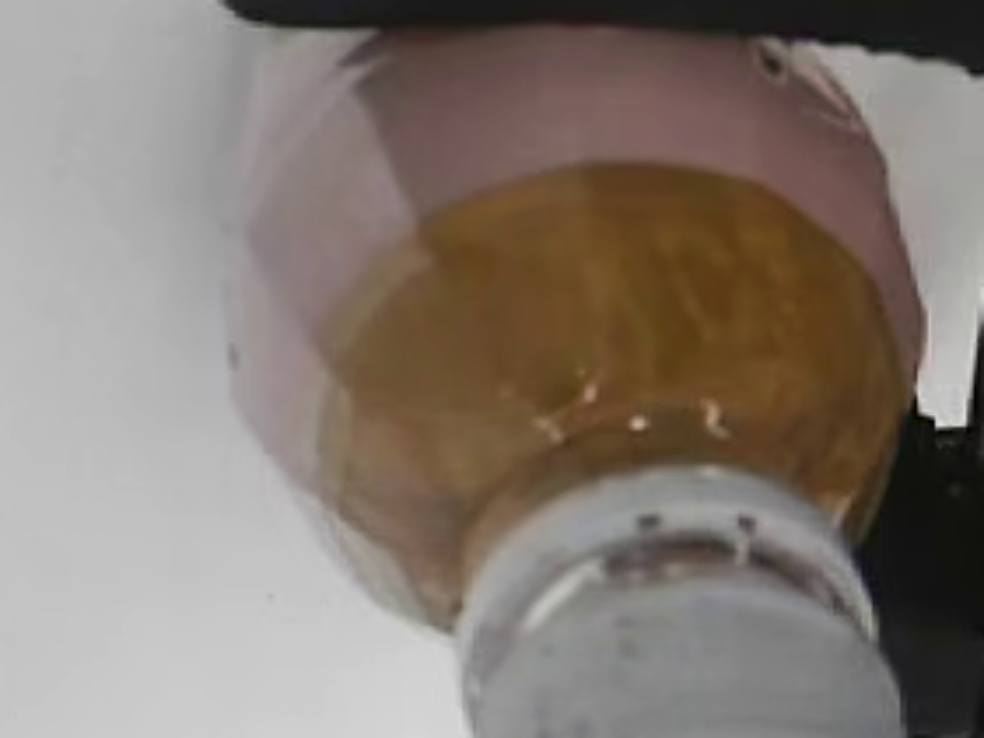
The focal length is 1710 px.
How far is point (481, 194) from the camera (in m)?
0.13
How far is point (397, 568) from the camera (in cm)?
14.3
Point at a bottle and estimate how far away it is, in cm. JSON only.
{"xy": [583, 306], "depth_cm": 13.2}
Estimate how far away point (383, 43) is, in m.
0.15
